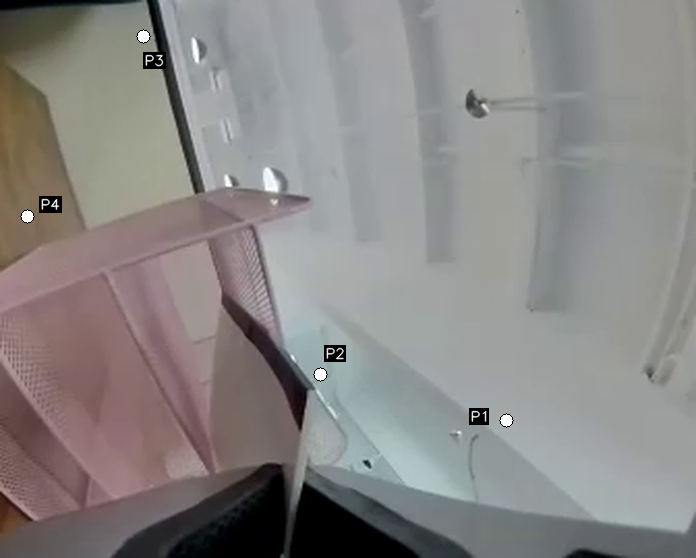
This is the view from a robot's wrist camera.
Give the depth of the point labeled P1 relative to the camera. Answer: The distance from the camera to the point labeled P1 is 1.70 metres.
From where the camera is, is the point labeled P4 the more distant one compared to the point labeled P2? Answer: no
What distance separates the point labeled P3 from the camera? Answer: From the viewpoint of this photo, the point labeled P3 is 0.49 metres away.
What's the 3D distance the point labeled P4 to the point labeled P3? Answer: The actual distance between the point labeled P4 and the point labeled P3 is close to 0.48 metres.
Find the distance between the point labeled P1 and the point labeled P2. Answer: The distance from the point labeled P1 to the point labeled P2 is 2.75 metres.
